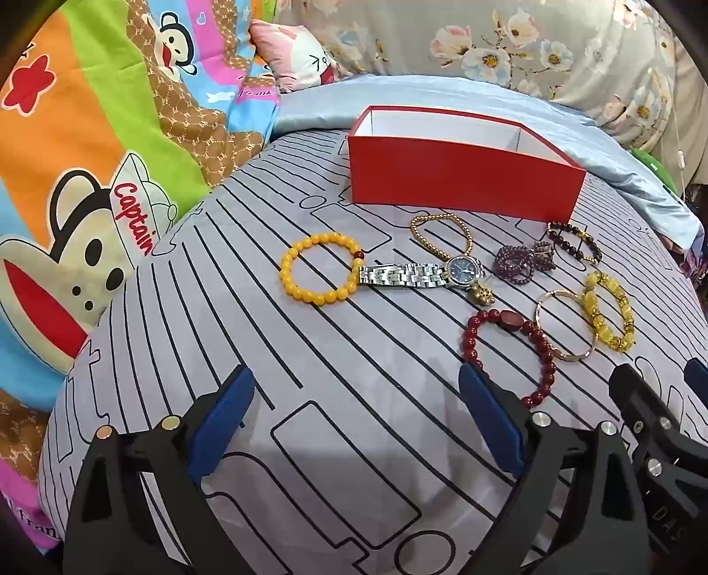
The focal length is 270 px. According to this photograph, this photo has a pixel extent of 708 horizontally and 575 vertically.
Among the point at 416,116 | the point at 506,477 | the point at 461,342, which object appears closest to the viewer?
the point at 506,477

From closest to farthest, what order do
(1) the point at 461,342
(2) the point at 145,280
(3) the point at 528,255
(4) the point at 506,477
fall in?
(4) the point at 506,477 → (1) the point at 461,342 → (3) the point at 528,255 → (2) the point at 145,280

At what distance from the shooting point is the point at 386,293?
6.81 inches

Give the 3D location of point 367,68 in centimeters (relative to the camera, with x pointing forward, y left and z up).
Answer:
(90.7, -5.9, 96.0)

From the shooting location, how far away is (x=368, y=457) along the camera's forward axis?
105 millimetres

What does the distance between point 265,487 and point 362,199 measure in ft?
0.758

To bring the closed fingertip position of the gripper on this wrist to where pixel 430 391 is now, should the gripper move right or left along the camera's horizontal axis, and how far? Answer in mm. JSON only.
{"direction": "right", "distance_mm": 38}

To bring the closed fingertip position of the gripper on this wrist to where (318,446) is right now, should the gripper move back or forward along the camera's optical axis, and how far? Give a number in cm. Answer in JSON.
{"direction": "back", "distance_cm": 2.1}

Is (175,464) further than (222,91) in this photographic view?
No

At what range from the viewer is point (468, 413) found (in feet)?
0.374

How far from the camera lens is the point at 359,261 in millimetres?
186

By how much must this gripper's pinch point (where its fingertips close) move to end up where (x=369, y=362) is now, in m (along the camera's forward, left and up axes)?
(0.008, -0.008, -0.005)

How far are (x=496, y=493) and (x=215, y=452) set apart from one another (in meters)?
0.117

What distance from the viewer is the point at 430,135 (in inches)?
13.16

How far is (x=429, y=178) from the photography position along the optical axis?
21.4cm

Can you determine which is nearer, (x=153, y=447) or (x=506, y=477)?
(x=153, y=447)

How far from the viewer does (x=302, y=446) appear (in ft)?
0.360

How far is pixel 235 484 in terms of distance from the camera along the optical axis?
0.308 ft

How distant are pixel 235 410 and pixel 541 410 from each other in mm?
149

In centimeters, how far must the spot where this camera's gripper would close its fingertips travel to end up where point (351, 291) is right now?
5.3

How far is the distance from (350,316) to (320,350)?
2.8 centimetres

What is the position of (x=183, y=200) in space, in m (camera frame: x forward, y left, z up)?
(0.272, 0.206, 0.106)

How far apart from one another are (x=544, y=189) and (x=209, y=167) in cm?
47.3

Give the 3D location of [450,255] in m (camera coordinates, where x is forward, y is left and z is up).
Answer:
(0.193, -0.071, 0.024)

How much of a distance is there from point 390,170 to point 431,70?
1.095 metres

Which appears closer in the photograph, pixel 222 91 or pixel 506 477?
pixel 506 477

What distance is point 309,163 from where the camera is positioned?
12.80 inches
